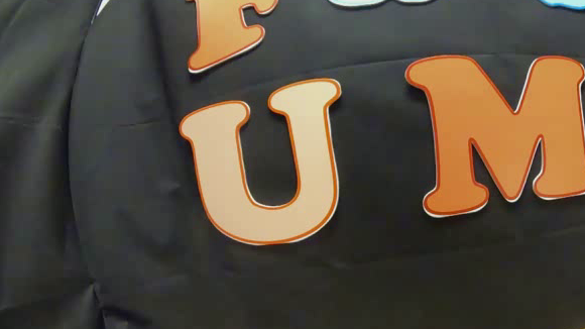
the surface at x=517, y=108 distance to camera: 40cm
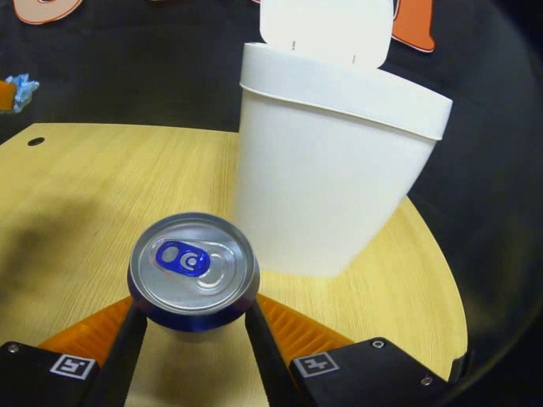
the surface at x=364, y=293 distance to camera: 26cm
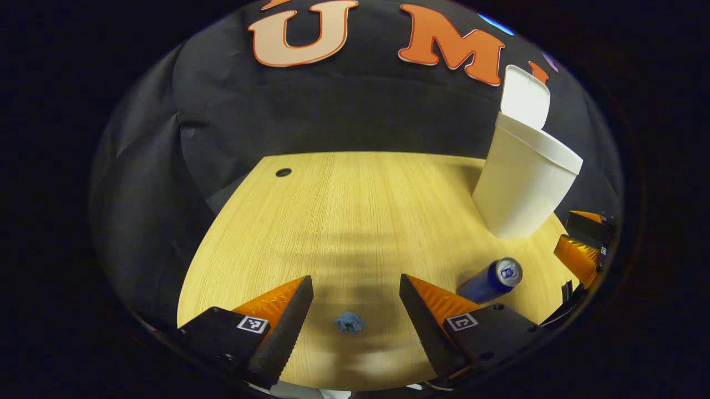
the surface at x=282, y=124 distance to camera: 49cm
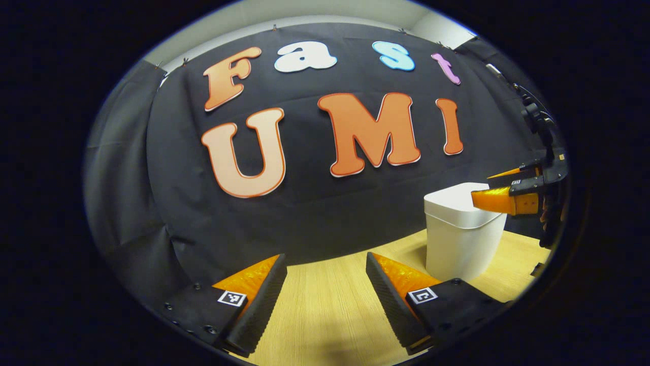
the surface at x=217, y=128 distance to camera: 38cm
